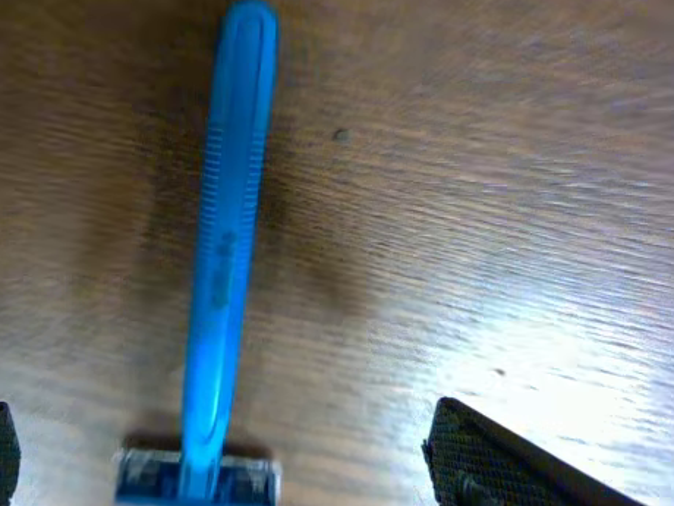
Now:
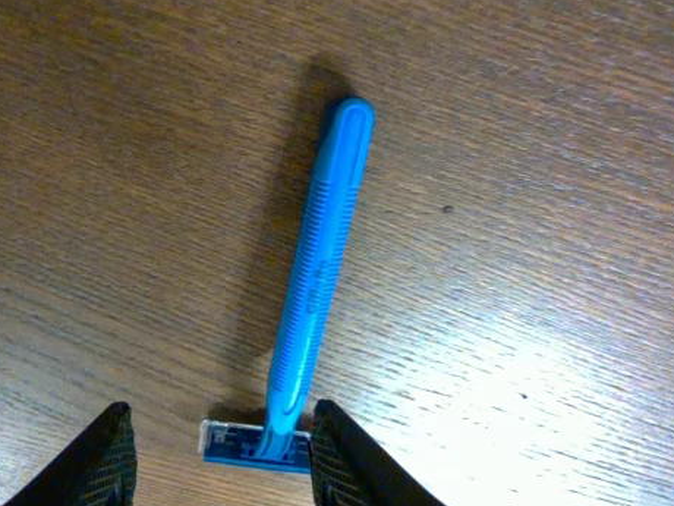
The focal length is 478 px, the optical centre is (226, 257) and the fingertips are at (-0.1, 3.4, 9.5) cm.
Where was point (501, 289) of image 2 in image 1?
[439, 234]
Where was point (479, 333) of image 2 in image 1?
[424, 297]
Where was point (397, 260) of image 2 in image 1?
[291, 214]
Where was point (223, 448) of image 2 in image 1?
[137, 490]
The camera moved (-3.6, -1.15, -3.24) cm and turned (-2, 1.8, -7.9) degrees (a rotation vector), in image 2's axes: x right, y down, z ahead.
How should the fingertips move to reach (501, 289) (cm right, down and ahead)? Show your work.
In image 1: (439, 234)
Lens distortion: small
Without the rotation = (439, 234) rotated by (2, -1.8, 7.9) degrees = (424, 246)
Disparity in x = 424 - 501 = -77 px
Pixels from centre = 424 - 226 = 198 px
Depth = (focal length * move right - pixels from centre * move ahead) / disparity = (478 * (-3.6) - 198 * (-3.24)) / (-77) = (-1720.8 - (-641.52)) / (-77) = -1079.28 / (-77) = 14.0 cm
Right of the camera ≈ 8.2 cm
Down from the camera ≈ 0.9 cm
From the fingertips = (right, down, depth) - fingertips = (8.2, 0.9, 14.0) - (-0.1, 3.4, 9.5) = (8.3, -2.5, 4.5) cm
If I closed now, would that point be between the fingertips? no
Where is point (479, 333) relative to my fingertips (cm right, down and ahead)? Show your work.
In image 1: (424, 297)
Lens distortion: small
Without the rotation = (424, 297) rotated by (2, -1.8, 7.9) degrees = (400, 305)
Disparity in x = 400 - 479 = -79 px
Pixels from centre = 400 - 226 = 174 px
Depth = (focal length * move right - pixels from centre * move ahead) / disparity = (478 * (-3.6) - 174 * (-3.24)) / (-79) = (-1720.8 - (-563.76)) / (-79) = -1157.04 / (-79) = 14.6 cm
Right of the camera = (x - centre x) * depth / focal length = (479 - 226) * 14.6 / 478 = 7.7 cm
Down from the camera = (y - centre y) * depth / focal length = (333 - 257) * 14.6 / 478 = 2.3 cm
From the fingertips = (right, down, depth) - fingertips = (7.7, 2.3, 14.6) - (-0.1, 3.4, 9.5) = (7.8, -1.1, 5.1) cm
If I closed now, would that point be between the fingertips? no
